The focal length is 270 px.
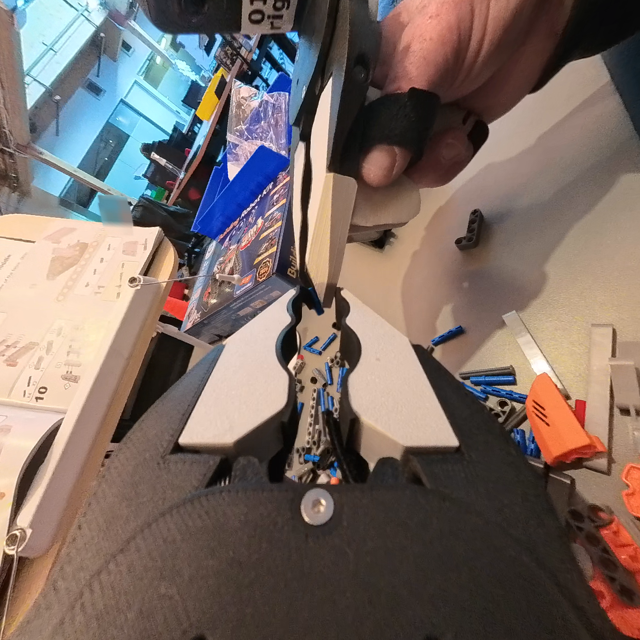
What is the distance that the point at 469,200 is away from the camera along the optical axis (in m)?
0.229

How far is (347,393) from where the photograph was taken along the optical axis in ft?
0.250

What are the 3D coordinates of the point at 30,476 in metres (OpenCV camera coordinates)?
(-0.200, 0.108, 0.185)

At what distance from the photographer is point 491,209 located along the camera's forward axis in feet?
0.695

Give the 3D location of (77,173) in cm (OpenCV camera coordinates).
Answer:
(-414.1, -250.5, 459.2)

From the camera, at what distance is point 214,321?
0.448m

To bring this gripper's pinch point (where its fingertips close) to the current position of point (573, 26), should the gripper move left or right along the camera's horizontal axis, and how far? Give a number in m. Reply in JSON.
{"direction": "right", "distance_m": 0.118}

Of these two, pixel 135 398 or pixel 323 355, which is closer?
pixel 323 355

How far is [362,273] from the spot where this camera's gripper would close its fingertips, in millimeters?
154

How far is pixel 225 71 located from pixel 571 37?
10.492 feet

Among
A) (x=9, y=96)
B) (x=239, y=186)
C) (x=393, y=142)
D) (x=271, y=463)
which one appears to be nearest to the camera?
(x=393, y=142)

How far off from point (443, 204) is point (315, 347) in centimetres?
19.1

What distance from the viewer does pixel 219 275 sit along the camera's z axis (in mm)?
263

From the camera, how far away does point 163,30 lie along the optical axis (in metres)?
0.134

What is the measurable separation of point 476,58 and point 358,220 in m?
0.087

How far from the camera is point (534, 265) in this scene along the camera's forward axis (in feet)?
0.577

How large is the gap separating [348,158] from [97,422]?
0.840 ft

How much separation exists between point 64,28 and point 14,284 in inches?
300.91

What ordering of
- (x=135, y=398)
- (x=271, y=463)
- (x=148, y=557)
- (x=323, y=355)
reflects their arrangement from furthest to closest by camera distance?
(x=135, y=398)
(x=323, y=355)
(x=271, y=463)
(x=148, y=557)

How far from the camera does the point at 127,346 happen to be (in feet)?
0.757

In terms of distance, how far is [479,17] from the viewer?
0.113m

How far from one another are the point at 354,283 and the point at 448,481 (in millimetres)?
251

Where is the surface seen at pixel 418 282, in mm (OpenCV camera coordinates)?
(87, -33, 236)

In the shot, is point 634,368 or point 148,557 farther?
point 634,368

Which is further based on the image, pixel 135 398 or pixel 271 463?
pixel 135 398

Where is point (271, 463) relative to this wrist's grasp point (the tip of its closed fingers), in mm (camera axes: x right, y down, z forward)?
(-46, 152, 103)

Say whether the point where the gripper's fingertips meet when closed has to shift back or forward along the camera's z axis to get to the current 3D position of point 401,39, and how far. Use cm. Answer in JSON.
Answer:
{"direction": "back", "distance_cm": 3.4}
